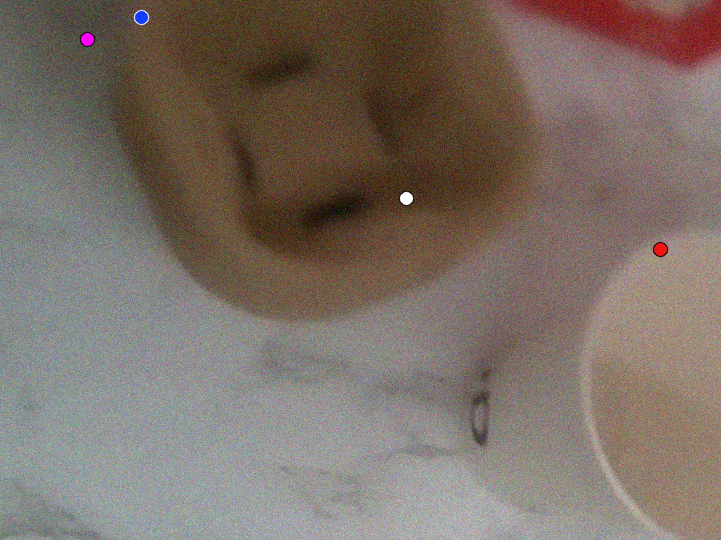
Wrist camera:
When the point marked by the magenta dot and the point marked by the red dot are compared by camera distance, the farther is the point marked by the magenta dot.
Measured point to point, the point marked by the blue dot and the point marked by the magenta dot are 79 millimeters apart.
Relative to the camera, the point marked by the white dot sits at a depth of 331 millimeters.
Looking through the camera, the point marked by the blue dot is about 283 millimeters away.
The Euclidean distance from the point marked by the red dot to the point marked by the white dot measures 87 millimeters.
